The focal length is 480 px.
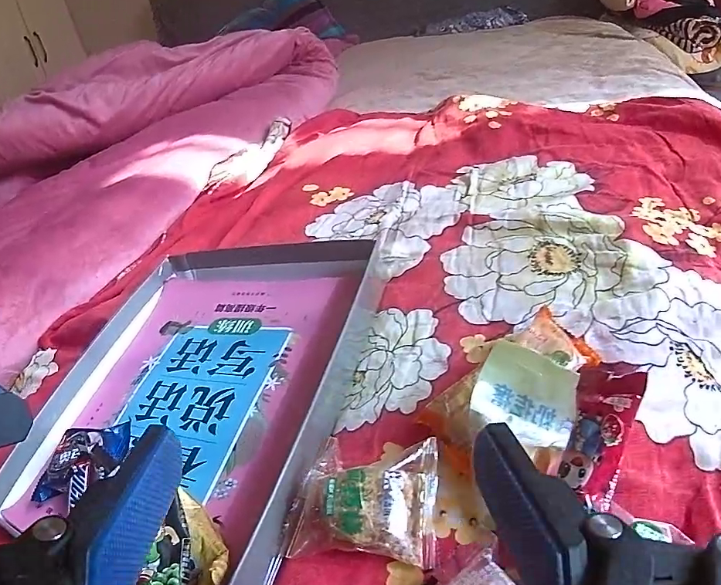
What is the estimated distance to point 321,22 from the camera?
1.835m

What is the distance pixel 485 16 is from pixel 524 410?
1.802 meters

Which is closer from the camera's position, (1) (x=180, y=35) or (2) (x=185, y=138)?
(2) (x=185, y=138)

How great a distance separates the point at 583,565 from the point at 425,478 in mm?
159

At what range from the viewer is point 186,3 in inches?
77.66

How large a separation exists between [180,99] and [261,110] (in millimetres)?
171

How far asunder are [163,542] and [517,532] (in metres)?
0.175

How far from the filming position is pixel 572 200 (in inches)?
15.66

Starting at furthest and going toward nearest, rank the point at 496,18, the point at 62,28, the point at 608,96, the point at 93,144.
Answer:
1. the point at 62,28
2. the point at 496,18
3. the point at 93,144
4. the point at 608,96

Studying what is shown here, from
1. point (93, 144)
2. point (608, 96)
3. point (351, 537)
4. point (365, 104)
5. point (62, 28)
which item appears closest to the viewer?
point (351, 537)

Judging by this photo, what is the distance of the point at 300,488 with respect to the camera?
0.738 ft

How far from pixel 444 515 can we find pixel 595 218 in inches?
10.53

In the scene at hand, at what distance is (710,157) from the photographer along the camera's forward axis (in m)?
0.404

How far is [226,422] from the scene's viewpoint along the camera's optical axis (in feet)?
0.974

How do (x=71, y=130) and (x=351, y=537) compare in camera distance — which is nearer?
(x=351, y=537)

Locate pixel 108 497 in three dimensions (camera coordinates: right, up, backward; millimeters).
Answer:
(-50, -41, -79)

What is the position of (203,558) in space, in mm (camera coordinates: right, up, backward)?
(-76, -132, -200)

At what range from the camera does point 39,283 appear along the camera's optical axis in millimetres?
437

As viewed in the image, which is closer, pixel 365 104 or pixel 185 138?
pixel 185 138

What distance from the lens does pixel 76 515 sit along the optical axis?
7.2 centimetres

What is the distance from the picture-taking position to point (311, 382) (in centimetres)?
30.9

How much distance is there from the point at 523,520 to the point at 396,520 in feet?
0.427

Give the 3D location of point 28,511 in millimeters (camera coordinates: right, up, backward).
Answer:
(-239, -159, -256)
